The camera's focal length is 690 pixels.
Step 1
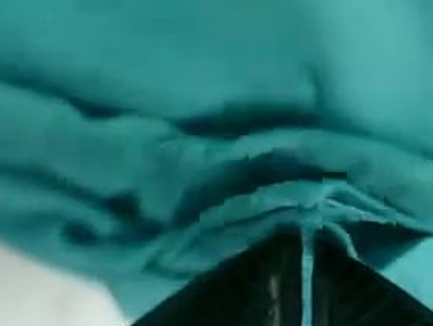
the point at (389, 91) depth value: 5.1 inches.
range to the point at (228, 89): 5.3 inches.
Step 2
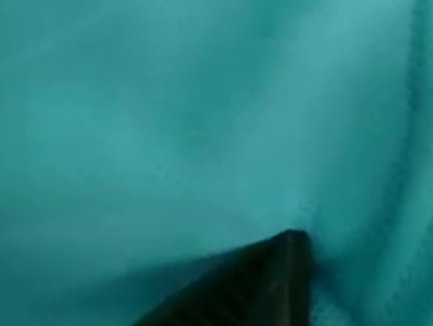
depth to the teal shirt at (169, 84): 4.6 inches.
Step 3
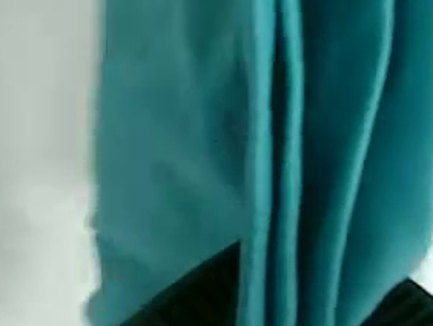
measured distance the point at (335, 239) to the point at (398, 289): 0.6 inches.
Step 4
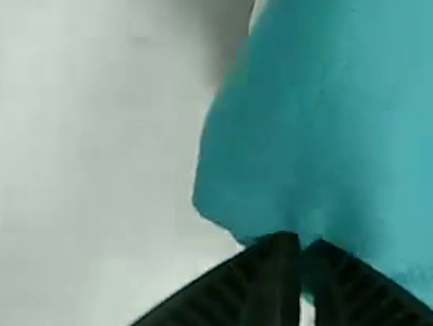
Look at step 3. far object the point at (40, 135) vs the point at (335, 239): The point at (40, 135).
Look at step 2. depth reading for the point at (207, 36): 4.4 inches.
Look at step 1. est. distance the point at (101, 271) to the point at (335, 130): 2.1 inches.
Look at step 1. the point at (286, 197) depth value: 5.2 inches.
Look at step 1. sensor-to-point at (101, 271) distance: 5.6 inches.
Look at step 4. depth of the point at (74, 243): 9.0 inches.
